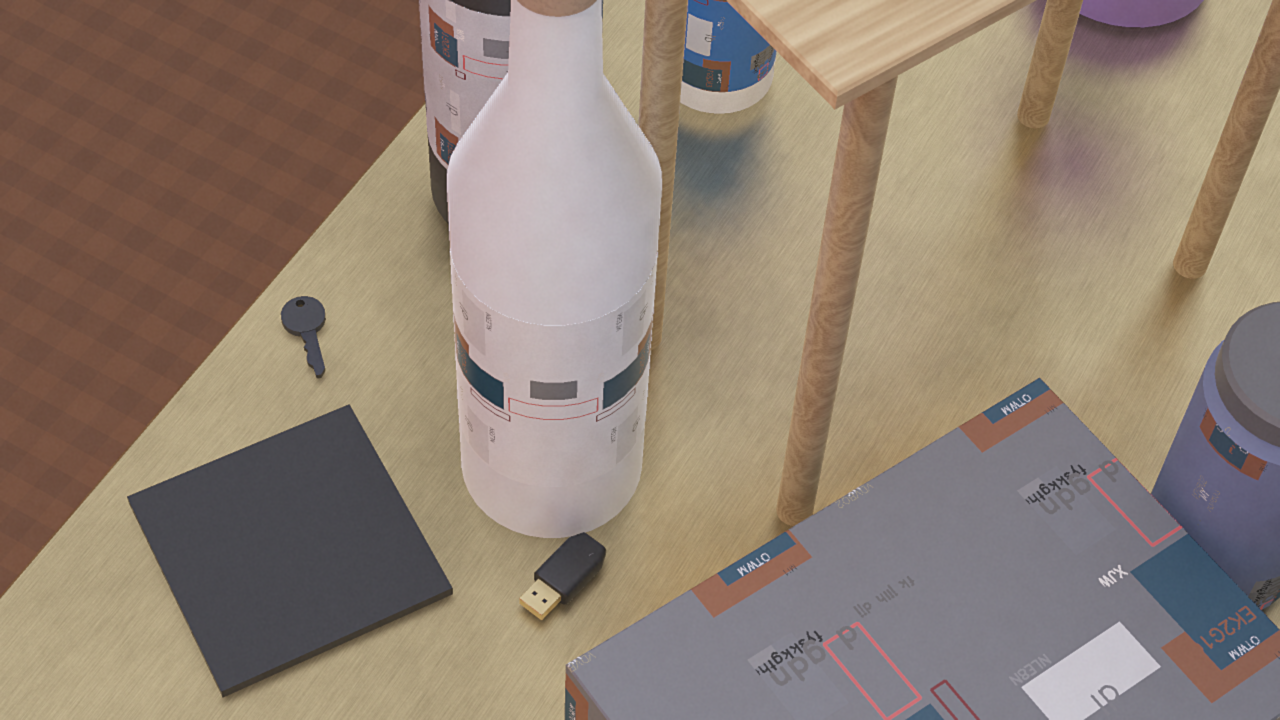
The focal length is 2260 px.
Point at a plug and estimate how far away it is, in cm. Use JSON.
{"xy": [564, 574], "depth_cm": 90.7}
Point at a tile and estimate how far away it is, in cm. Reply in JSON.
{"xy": [288, 549], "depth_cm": 91.4}
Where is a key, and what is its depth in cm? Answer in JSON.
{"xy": [306, 327], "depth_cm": 97.9}
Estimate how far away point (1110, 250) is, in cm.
102.4
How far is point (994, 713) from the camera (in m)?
0.82
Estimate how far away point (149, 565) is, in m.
0.91
